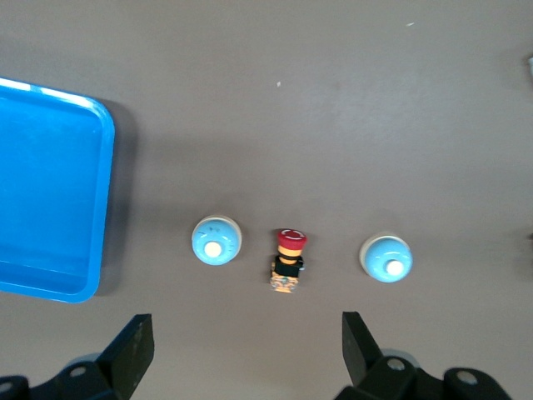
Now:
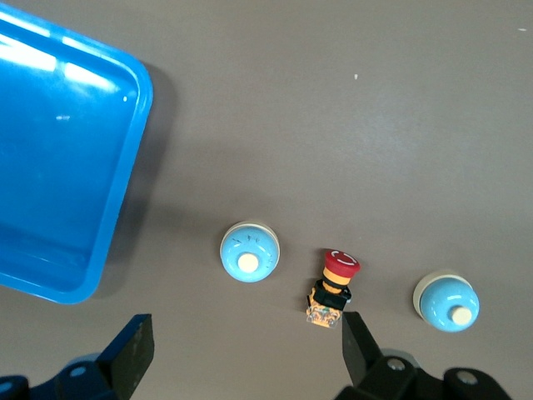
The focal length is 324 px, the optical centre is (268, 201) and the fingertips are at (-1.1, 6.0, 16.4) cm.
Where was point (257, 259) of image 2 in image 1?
[220, 246]
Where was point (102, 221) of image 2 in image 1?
[91, 232]
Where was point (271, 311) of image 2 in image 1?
[243, 286]
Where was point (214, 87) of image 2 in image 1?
[164, 110]
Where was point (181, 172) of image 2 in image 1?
[151, 183]
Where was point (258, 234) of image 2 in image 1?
[218, 225]
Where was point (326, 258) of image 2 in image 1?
[278, 237]
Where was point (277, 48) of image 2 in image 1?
[210, 71]
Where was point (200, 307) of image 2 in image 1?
[184, 292]
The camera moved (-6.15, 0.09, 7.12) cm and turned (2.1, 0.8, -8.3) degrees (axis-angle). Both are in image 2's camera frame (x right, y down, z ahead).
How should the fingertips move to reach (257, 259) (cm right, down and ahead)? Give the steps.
Match in image 1: (220, 246)
Lens distortion: small
Without the rotation = (220, 246) rotated by (-2.1, -0.8, 8.3) degrees = (208, 250)
Shift in x = 208 − 257 = -49 px
Pixels from centre = 208 − 268 = -60 px
Depth = (focal length × move right − pixels from centre × move ahead) / shift = (324 × (-6.15) − (-60) × 7.12) / (-49) = (-1992.6 − (-427.2)) / (-49) = -1565.4 / (-49) = 31.9 cm
Right of the camera = (x − centre x) × depth / focal length = (257 − 268) × 31.9 / 324 = -1.1 cm
Down from the camera = (y − centre y) × depth / focal length = (259 − 201) × 31.9 / 324 = 5.7 cm
From the fingertips = (right, down, depth) − fingertips = (-1.1, 5.7, 31.9) − (-1.1, 6.0, 16.4) = (0.0, -0.3, 15.5) cm
If I closed now, would that point be between the fingertips? no
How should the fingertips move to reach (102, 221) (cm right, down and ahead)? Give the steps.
Match in image 1: (91, 232)
Lens distortion: small
Without the rotation = (91, 232) rotated by (-2.1, -0.8, 8.3) degrees = (81, 218)
Shift in x = 81 − 102 = -21 px
Pixels from centre = 81 − 268 = -187 px
Depth = (focal length × move right − pixels from centre × move ahead) / shift = (324 × (-6.15) − (-187) × 7.12) / (-21) = (-1992.6 − (-1331.44)) / (-21) = -661.16 / (-21) = 31.5 cm
Right of the camera ≈ -16.4 cm
Down from the camera ≈ 2.0 cm
From the fingertips = (right, down, depth) − fingertips = (-16.4, 2.0, 31.5) − (-1.1, 6.0, 16.4) = (-15.3, -4.0, 15.1) cm
If I closed now, would that point be between the fingertips? no
